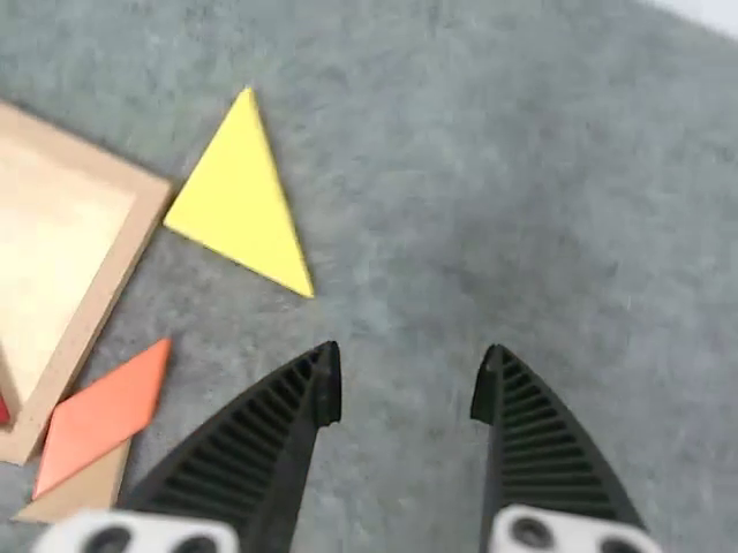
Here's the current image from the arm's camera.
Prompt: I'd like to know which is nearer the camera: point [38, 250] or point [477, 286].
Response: point [38, 250]

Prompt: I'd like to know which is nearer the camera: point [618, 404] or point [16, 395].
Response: point [16, 395]

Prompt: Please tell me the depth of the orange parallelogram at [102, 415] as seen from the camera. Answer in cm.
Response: 21.1 centimeters

